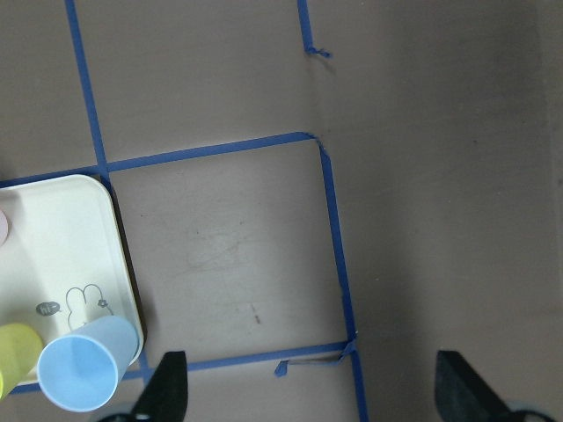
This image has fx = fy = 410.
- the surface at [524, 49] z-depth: 419 mm
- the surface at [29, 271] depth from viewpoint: 455 mm
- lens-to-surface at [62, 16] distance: 424 mm
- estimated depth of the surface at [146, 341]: 465 mm
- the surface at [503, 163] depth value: 433 mm
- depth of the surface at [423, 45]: 421 mm
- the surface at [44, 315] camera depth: 461 mm
